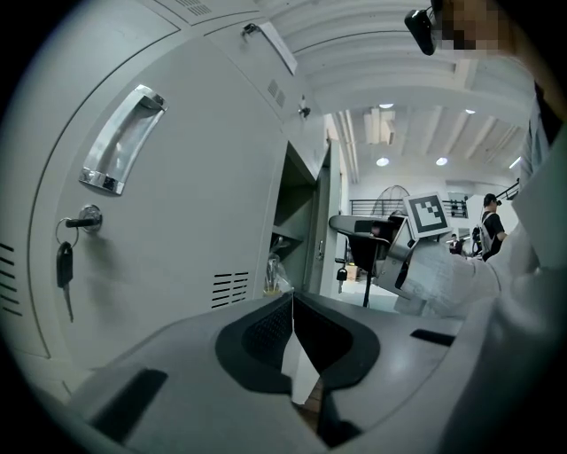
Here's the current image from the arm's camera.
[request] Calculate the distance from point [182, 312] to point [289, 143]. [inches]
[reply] Somewhere around 15.6 in.
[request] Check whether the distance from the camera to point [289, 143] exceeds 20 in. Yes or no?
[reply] no
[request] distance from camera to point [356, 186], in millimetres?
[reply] About 5364 mm.
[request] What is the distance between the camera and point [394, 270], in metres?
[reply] I'd say 0.162 m.
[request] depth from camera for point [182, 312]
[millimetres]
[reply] I'd estimate 115 mm.
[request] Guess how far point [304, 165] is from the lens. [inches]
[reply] It's about 15.9 in away.
